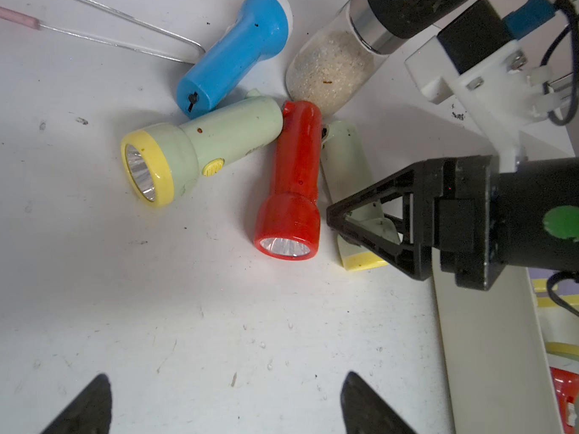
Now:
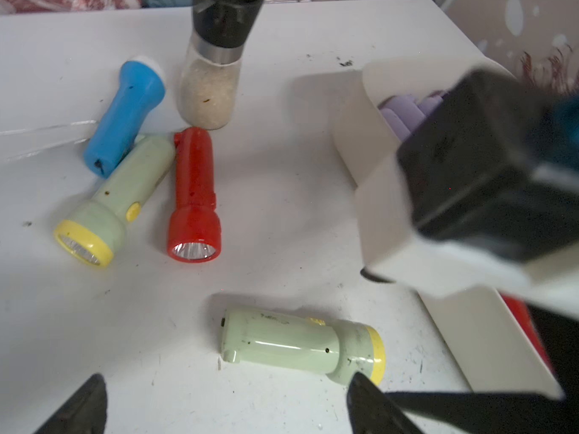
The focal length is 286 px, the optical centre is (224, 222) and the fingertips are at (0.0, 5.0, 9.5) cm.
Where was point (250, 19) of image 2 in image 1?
[443, 13]
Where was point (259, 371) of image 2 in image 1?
[272, 405]
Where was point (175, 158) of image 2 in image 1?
[281, 131]
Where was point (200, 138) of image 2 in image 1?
[314, 121]
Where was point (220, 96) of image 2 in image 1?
[344, 85]
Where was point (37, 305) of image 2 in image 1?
[64, 219]
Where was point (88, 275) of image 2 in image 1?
[133, 211]
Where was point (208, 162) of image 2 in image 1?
[316, 152]
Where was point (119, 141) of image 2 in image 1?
[225, 81]
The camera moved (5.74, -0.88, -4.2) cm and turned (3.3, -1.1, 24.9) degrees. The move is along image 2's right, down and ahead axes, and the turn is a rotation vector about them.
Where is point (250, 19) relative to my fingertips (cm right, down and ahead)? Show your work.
Match in image 1: (443, 13)
Lens distortion: small
Without the rotation = (443, 13) rotated by (-3.3, 1.1, -24.9) degrees = (339, -35)
Parallax in x = 339 - 250 = 89 px
Pixels from centre = 339 - 224 = 115 px
Depth = (focal length × move right - pixels from centre × move ahead) / parallax = (286 × 5.74 - 115 × (-4.2)) / 89 = (1641.64 - (-483)) / 89 = 2124.64 / 89 = 23.9 cm
Right of the camera ≈ 2.2 cm
Down from the camera ≈ -16.0 cm
From the fingertips = (right, down, depth) - fingertips = (2.2, -16.0, 23.9) - (0.0, 5.0, 9.5) = (2.2, -21.0, 14.4) cm
Between the fingers? no
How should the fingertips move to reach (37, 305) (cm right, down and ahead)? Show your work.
Match in image 1: (64, 219)
Lens distortion: small
Without the rotation = (64, 219) rotated by (-3.3, 1.1, -24.9) degrees = (87, 301)
Parallax in x = 87 - 37 = 50 px
Pixels from centre = 87 - 224 = -137 px
Depth = (focal length × move right - pixels from centre × move ahead) / parallax = (286 × 5.74 - (-137) × (-4.2)) / 50 = (1641.64 - 575.4) / 50 = 1066.24 / 50 = 21.3 cm
Right of the camera ≈ -14.0 cm
Down from the camera ≈ 5.7 cm
From the fingertips = (right, down, depth) - fingertips = (-14.0, 5.7, 21.3) - (0.0, 5.0, 9.5) = (-14.0, 0.7, 11.8) cm
Between the fingers? no
